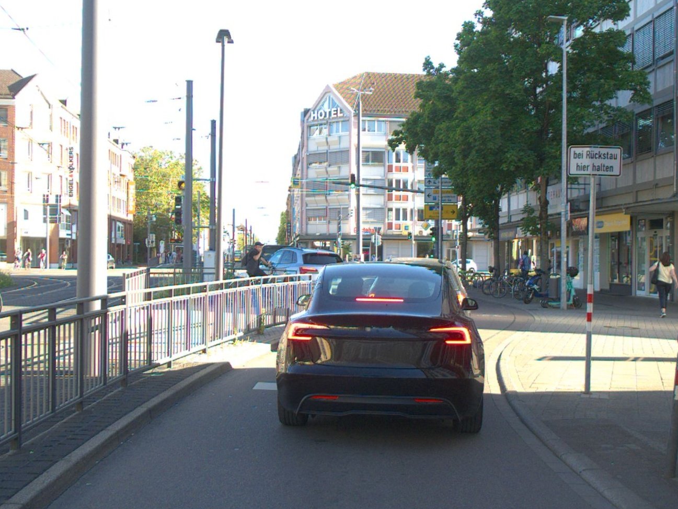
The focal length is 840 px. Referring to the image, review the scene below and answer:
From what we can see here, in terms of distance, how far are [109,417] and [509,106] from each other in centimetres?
2500

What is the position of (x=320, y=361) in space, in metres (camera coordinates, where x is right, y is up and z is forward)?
(-0.16, -0.83, 6.92)

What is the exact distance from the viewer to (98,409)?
24.7 feet

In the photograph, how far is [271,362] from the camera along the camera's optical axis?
11795mm

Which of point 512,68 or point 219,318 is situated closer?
point 219,318

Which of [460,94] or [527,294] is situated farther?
[460,94]

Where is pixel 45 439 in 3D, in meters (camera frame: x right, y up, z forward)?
(-2.20, -1.32, 6.29)

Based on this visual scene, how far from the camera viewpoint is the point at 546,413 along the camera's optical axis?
8317 mm

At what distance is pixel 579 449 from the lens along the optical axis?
6.79 meters

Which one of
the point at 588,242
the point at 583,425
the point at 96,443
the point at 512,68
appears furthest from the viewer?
the point at 588,242

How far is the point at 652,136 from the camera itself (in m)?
31.5

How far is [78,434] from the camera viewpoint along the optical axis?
6.48 m

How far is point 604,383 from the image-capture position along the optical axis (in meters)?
10.4

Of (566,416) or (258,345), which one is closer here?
(566,416)

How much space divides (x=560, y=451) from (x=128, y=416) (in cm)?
364

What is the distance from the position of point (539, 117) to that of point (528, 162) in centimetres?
295

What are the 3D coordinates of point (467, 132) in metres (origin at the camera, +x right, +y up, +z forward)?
(4.30, 3.90, 28.42)

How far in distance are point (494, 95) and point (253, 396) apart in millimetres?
22441

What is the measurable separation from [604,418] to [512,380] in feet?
7.91

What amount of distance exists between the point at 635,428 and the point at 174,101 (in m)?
20.9

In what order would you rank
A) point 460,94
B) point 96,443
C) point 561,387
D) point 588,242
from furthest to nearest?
1. point 588,242
2. point 460,94
3. point 561,387
4. point 96,443

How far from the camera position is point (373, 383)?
270 inches

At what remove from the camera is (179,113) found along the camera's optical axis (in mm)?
28261
